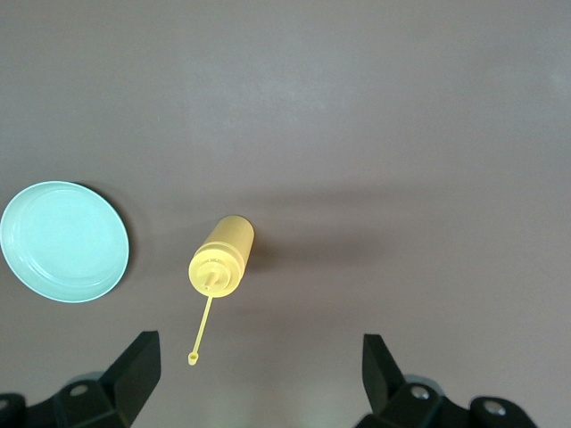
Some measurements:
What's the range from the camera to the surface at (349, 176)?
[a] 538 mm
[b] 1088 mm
a
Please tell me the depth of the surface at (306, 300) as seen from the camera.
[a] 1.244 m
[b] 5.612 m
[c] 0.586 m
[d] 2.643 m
c
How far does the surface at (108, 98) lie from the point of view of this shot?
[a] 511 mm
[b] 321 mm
a
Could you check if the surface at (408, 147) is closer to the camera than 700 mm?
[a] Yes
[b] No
a
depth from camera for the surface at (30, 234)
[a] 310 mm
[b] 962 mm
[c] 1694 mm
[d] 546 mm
d
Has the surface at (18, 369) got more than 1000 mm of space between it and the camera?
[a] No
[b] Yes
a
